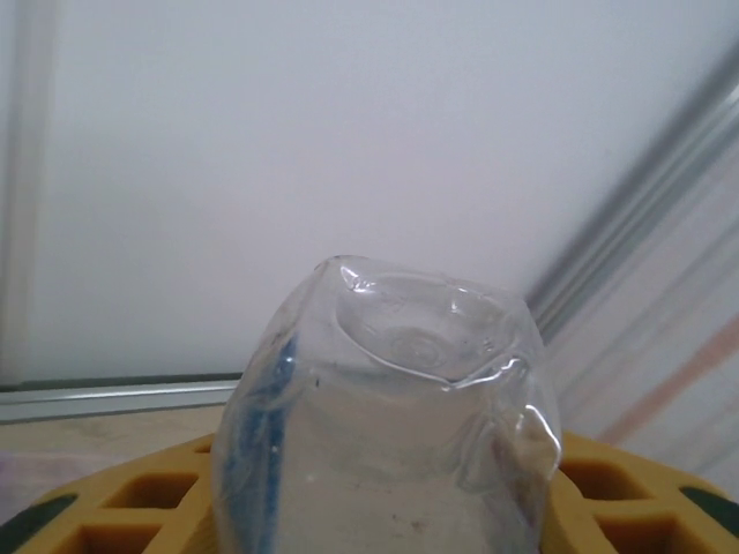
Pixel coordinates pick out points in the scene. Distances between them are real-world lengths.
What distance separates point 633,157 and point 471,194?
1.197 ft

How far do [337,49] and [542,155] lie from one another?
1.351 feet

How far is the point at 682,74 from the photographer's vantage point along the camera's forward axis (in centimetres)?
75.3

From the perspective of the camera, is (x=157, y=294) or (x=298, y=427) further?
(x=157, y=294)

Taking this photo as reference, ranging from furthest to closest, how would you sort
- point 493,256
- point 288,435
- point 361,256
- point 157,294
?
point 493,256
point 361,256
point 157,294
point 288,435

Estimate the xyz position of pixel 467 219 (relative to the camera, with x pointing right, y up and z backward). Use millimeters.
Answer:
(175, 93, -772)

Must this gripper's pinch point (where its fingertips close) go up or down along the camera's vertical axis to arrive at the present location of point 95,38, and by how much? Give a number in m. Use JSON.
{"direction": "up", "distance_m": 0.247}

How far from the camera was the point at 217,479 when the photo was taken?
0.223ft

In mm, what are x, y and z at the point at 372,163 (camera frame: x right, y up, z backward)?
(10, 151, -614)

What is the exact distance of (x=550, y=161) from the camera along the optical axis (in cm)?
76.0

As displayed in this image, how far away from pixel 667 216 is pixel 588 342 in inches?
11.14

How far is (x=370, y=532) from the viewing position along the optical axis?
6.5 centimetres

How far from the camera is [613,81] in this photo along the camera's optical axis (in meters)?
0.699

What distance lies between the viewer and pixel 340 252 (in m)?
0.697

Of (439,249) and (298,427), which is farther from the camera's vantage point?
(439,249)

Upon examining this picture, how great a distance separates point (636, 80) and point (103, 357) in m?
0.926

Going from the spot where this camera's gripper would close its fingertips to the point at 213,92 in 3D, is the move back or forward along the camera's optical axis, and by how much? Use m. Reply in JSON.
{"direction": "forward", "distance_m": 0.377}

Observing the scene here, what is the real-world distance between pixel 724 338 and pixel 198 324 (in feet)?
2.796

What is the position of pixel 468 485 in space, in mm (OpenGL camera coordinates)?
(16, -32, -69)

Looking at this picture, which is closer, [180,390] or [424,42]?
[424,42]

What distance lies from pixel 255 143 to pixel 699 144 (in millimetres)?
766

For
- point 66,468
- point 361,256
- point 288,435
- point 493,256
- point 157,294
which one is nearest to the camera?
point 288,435

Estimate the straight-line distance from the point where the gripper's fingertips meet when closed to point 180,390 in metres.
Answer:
0.641

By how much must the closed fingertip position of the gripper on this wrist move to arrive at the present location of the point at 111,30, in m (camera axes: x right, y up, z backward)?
(-0.230, 0.254, -0.309)

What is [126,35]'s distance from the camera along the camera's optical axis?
40.9cm

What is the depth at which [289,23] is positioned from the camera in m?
0.457

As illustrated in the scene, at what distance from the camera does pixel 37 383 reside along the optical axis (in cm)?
61.6
